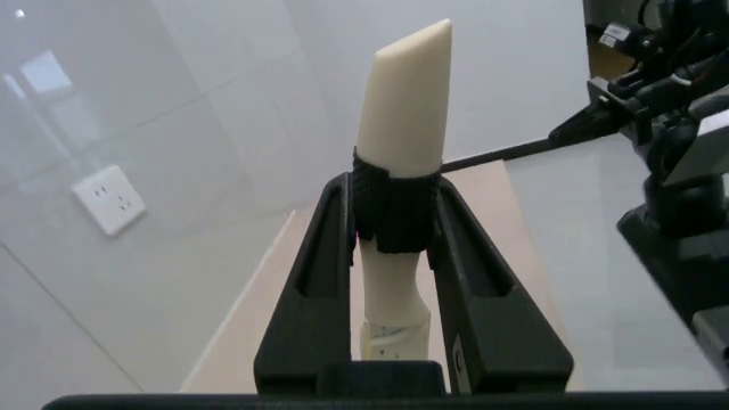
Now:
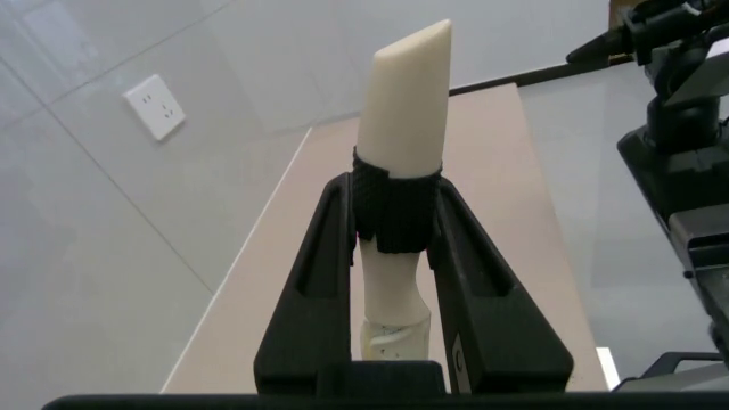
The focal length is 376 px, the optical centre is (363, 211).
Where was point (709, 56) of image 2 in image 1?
[700, 133]
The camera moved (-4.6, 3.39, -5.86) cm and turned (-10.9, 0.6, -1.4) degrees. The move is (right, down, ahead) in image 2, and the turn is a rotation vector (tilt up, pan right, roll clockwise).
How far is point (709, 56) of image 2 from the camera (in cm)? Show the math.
Match in image 1: (700, 133)
Lens distortion: small
With the camera's turn undone = (700, 133) rotated by (10.9, -0.6, 1.4) degrees = (715, 64)
Disparity in y = 64 − 56 = 8 px, too small to triangulate
Depth by eye ≈ 48.4 cm
